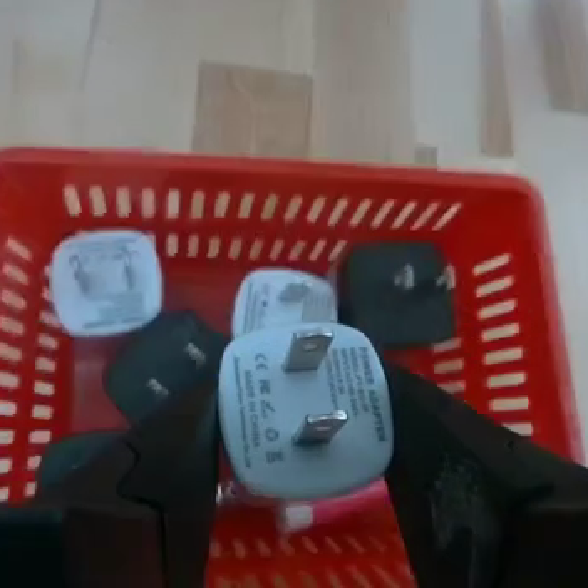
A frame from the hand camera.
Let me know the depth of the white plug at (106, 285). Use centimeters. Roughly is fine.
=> ~15 centimeters
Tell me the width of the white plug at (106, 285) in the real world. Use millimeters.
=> ~30 millimeters
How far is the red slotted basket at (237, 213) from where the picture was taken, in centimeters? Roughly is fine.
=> ~16 centimeters
